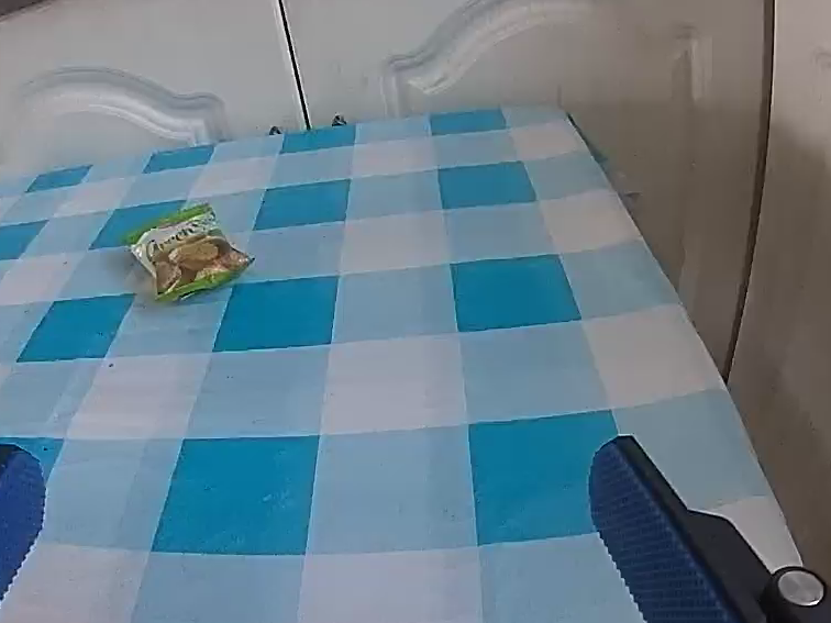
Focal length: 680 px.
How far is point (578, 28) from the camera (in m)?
0.488
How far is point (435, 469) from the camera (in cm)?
23.3
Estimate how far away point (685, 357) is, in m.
0.252
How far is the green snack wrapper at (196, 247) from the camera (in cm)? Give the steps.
True size: about 4.6 cm
Endpoints: (150, 274), (223, 233)
Size in pixels = sqrt((223 - 150)^2 + (274 - 233)^2) = 84 px
Depth = focal length * true size / size in pixels = 680 * 4.6 / 84 = 37.2 cm
